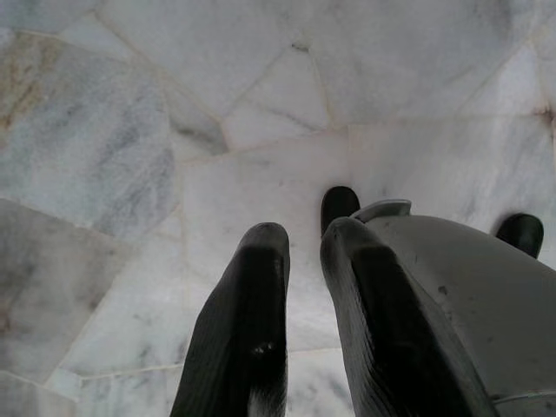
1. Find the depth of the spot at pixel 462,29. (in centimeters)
62.6 cm.
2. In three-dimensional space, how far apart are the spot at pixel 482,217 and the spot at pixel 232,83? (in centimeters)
51.6 cm.
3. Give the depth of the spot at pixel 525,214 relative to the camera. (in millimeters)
624 mm.
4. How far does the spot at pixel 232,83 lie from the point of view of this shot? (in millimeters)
649 mm.
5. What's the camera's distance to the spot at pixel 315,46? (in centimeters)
63.9 cm.
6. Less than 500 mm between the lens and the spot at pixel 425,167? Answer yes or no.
No.
